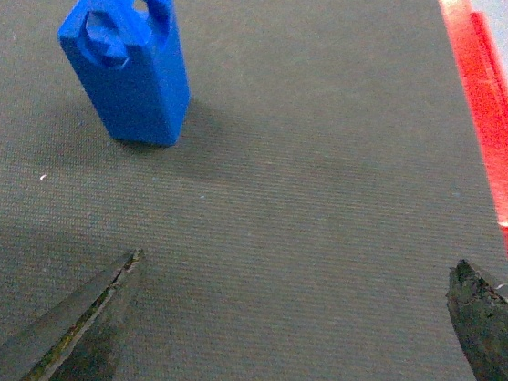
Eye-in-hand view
Along the direction of approach, how far does the red strip seen at (x=483, y=80) lie ahead of the tips?
A) 22 cm
B) 38 cm
C) 106 cm
D) 63 cm
A) 22 cm
Is the red strip seen at (x=483, y=80) to the gripper's left or to its right?
A) left
B) right
B) right
